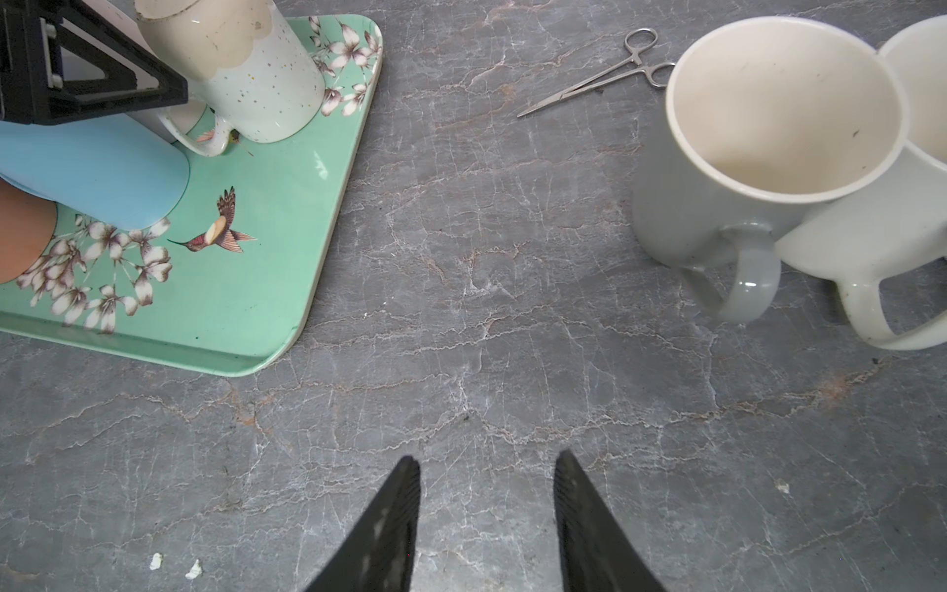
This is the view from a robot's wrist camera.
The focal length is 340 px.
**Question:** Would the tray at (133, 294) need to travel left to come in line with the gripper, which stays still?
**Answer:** No

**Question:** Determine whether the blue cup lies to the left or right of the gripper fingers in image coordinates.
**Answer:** Left

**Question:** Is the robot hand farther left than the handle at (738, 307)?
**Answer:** Yes

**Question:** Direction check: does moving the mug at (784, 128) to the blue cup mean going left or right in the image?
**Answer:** Left

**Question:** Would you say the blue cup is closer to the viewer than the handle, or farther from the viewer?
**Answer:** Farther

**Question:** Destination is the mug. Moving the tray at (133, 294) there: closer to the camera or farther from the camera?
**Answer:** Closer

